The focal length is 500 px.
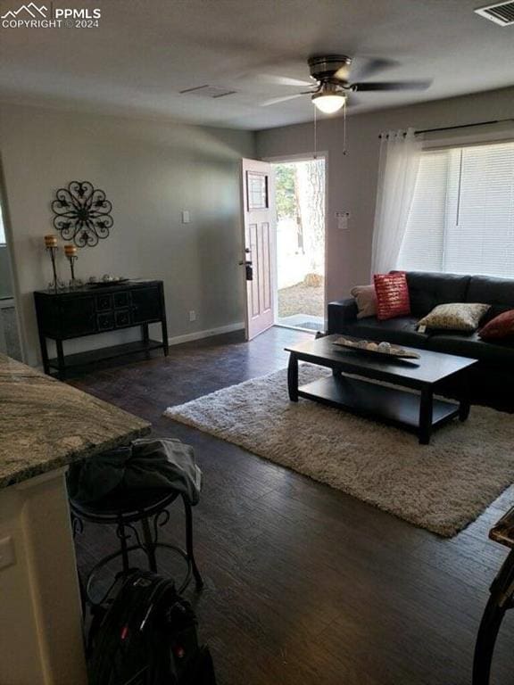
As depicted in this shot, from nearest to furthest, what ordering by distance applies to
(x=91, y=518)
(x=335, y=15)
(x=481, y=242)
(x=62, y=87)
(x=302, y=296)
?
1. (x=91, y=518)
2. (x=335, y=15)
3. (x=62, y=87)
4. (x=481, y=242)
5. (x=302, y=296)

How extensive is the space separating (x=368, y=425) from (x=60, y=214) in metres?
3.40

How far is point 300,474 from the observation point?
2838 mm

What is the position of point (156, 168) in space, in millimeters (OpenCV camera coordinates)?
(-1077, -1871, 5328)

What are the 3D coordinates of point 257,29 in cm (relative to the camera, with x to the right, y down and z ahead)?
(0, -163, 259)

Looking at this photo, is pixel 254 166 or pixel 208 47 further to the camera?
pixel 254 166

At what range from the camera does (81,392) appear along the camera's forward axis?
1697 mm

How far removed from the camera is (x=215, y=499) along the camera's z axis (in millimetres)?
2625

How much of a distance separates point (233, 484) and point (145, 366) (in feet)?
8.09

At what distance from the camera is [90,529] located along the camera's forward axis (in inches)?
95.2

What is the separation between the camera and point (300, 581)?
204 cm

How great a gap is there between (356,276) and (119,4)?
12.7ft

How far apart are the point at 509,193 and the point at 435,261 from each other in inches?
35.7

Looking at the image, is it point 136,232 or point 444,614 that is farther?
point 136,232

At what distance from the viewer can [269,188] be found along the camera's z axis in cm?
603

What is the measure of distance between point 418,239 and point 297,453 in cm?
304

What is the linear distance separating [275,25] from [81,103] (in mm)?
2505

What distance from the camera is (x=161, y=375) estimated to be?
4668mm

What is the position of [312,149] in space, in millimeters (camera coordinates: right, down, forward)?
(639, -2213, 5691)

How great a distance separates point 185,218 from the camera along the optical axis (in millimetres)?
5699

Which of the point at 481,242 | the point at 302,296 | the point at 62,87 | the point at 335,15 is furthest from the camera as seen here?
the point at 302,296

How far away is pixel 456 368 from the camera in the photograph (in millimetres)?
3195

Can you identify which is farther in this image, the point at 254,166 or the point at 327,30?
the point at 254,166
